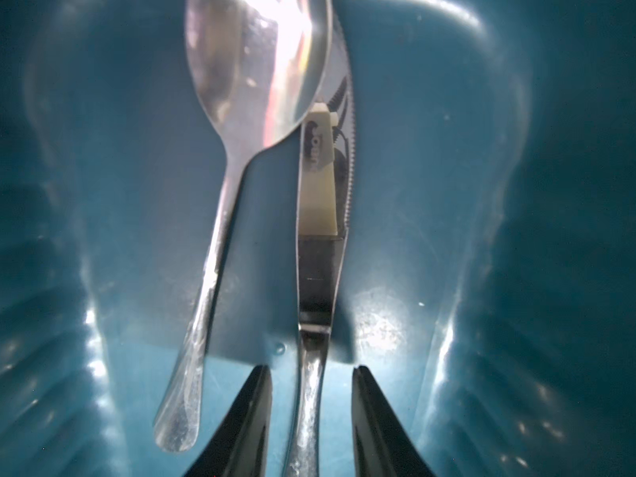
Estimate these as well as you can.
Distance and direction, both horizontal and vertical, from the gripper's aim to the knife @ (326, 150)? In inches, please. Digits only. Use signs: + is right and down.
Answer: [+0.3, -2.8]
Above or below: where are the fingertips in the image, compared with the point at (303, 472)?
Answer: above
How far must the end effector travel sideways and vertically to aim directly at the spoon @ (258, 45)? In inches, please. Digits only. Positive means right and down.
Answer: [-0.4, -3.8]
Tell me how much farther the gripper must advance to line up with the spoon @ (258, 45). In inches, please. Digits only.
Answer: 0.7
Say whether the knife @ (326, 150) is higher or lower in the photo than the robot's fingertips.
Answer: higher
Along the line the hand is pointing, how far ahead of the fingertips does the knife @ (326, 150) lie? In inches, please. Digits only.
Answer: 0.8
